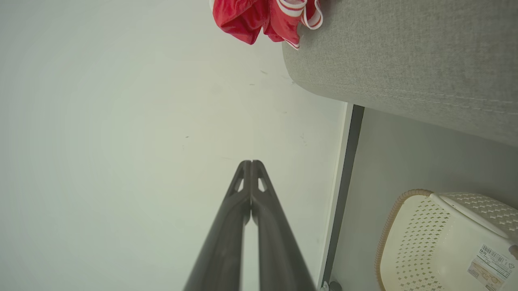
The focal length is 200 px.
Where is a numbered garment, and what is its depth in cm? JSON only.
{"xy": [257, 13], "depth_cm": 23.5}
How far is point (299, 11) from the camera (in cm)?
19.0
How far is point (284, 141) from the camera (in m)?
0.659
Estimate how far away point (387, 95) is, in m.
0.186
